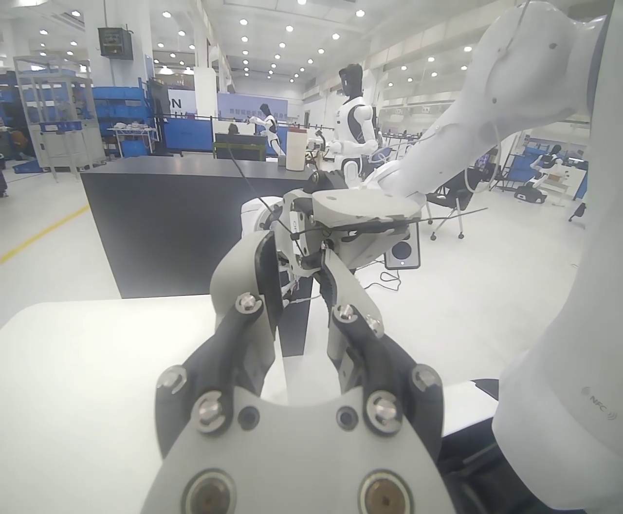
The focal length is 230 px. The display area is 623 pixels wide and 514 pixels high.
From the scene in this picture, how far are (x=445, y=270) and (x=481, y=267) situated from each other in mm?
459

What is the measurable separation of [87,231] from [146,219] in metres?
2.383

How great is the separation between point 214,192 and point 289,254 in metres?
0.636

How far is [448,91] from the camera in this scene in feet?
18.879

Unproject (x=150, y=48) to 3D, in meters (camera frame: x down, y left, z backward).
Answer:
(-4.791, 3.512, -4.934)

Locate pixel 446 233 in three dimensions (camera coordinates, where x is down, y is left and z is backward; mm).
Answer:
(-314, -1923, -3074)

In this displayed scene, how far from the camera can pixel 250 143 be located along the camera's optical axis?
3396 millimetres

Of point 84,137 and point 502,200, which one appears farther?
point 502,200

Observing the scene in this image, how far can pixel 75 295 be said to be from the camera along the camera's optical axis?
151.5 centimetres

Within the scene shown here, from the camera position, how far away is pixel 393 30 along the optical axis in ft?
19.205

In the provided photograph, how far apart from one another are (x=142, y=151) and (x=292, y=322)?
6427 mm

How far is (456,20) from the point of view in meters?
4.973

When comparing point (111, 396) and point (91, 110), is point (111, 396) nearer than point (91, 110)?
Yes

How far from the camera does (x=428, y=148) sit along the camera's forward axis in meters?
0.359

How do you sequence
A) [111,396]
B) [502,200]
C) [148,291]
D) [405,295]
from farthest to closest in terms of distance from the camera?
[502,200], [405,295], [148,291], [111,396]

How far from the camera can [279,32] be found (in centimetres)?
588.7

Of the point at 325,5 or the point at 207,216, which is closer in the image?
the point at 207,216

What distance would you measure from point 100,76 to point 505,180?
32.006 ft

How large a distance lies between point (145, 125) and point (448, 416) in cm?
709.0

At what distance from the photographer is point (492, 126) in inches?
11.45

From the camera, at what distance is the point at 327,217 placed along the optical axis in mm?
116

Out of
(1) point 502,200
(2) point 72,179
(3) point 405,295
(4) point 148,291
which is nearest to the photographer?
(4) point 148,291

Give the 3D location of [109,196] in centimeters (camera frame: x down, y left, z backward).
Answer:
(-18.2, 58.9, -67.9)
